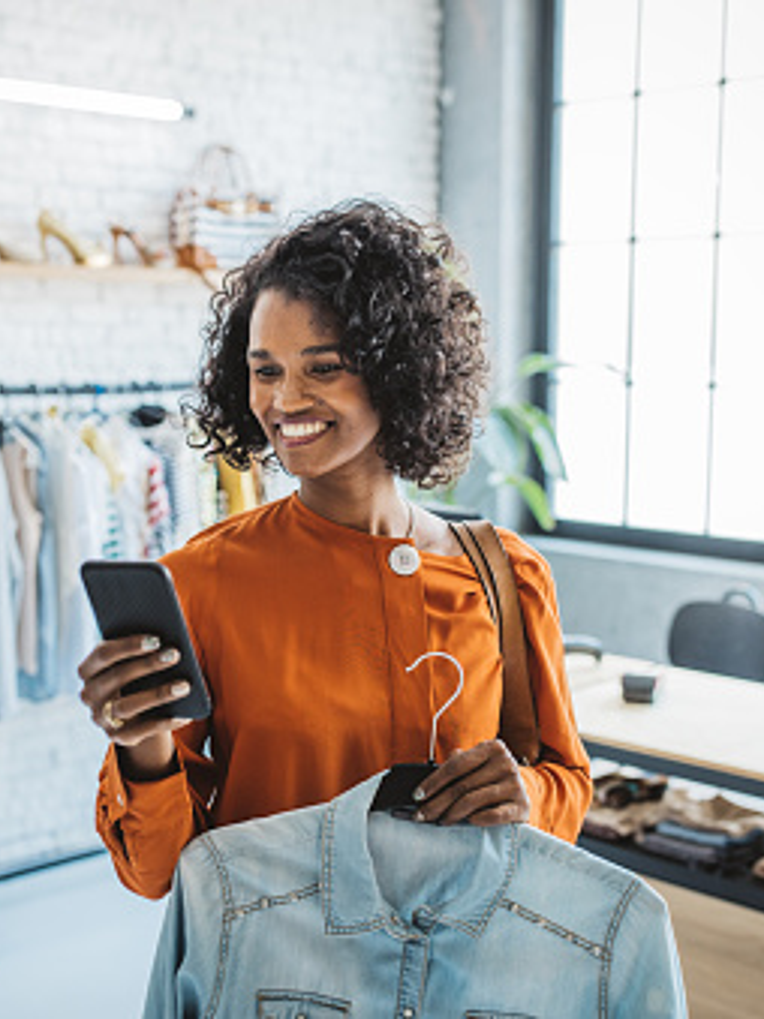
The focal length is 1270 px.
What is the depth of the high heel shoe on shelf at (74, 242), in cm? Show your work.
Edges: (38, 213), (111, 265)
Physical size ≈ 32.3 cm
Size in the image = √((111 − 38)² + (265 − 213)²) = 90 px
Depth = focal length × physical size / size in the image = 1270 × 32.3 / 90 = 455.8 cm
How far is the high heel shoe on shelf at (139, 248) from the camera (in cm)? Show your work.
Edges: (111, 243), (166, 254)
Physical size ≈ 21.0 cm
Size in the image = √((166 − 111)² + (254 − 243)²) = 56 px
Depth = focal length × physical size / size in the image = 1270 × 21.0 / 56 = 476.2 cm
